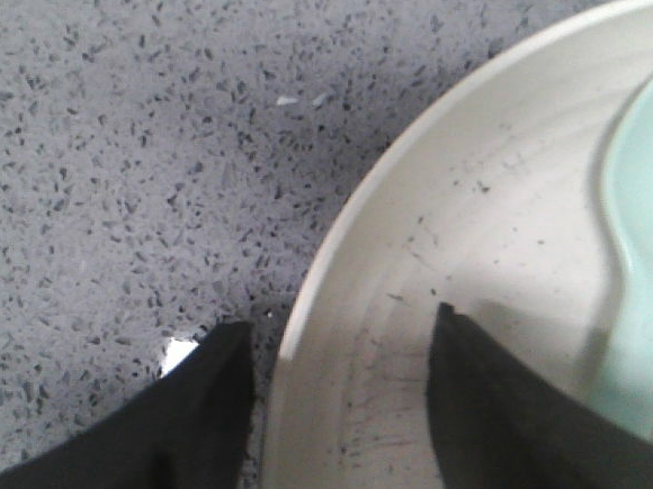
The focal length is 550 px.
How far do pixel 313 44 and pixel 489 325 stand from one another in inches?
3.17

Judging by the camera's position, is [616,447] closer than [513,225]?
Yes

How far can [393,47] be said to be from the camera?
0.14 meters

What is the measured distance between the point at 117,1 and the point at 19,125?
4.0 cm

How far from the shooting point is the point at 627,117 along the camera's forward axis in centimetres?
12.0

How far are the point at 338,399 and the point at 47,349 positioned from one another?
0.232 feet

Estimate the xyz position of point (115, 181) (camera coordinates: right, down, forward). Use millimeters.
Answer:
(-52, -16, 137)

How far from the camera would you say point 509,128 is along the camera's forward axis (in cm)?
12.0

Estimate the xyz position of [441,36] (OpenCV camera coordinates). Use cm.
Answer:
(2.8, -5.1, 13.4)

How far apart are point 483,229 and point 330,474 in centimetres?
6.6

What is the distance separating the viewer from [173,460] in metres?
0.08

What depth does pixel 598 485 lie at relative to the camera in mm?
63

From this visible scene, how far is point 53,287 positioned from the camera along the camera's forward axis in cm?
13.7

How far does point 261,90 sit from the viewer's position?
0.14 m

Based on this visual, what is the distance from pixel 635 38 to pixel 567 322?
0.06 m

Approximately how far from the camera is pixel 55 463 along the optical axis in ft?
0.23

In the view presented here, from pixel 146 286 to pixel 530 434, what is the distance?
3.70 inches

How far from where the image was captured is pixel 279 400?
120mm

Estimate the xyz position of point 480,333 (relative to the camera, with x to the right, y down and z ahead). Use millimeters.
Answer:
(30, 17, 108)

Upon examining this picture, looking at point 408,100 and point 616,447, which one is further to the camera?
point 408,100
